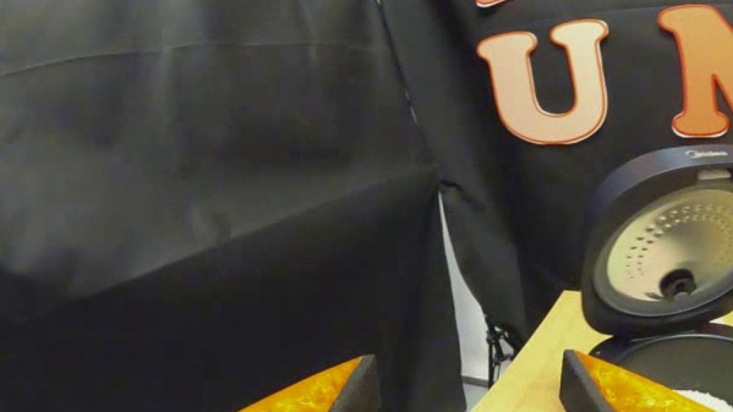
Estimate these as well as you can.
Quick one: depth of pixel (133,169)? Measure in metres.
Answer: 0.56 metres or so.
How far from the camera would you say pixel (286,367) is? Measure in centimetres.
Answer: Somewhere near 75 centimetres.
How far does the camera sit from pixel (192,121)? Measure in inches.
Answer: Somewhere near 25 inches.
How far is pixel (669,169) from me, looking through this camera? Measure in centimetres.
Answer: Depth: 23 centimetres.
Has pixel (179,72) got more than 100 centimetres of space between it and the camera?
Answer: No
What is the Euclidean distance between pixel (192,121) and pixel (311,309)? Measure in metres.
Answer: 0.48 metres or so.
